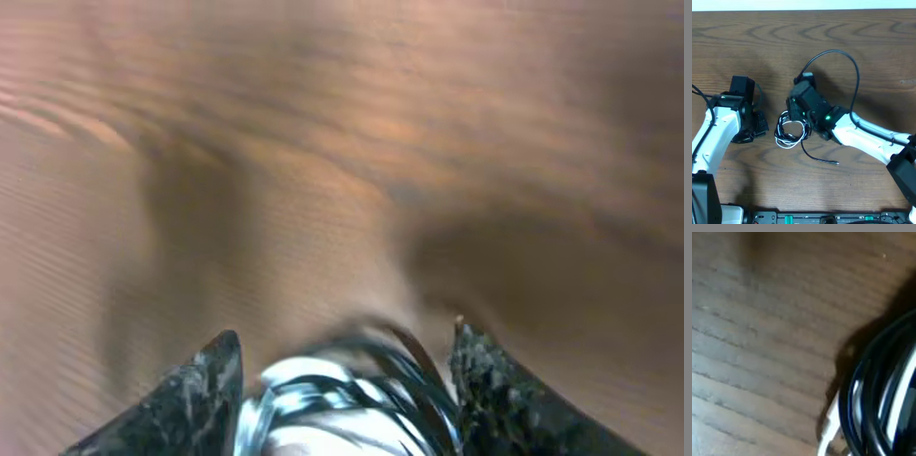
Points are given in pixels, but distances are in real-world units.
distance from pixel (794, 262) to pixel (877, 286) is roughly 29 mm
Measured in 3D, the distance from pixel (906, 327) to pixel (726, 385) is 62 mm.
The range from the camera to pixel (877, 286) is 145 mm.
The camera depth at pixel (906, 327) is 149 mm.
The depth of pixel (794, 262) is 134 mm.
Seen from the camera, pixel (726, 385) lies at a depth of 146 mm.
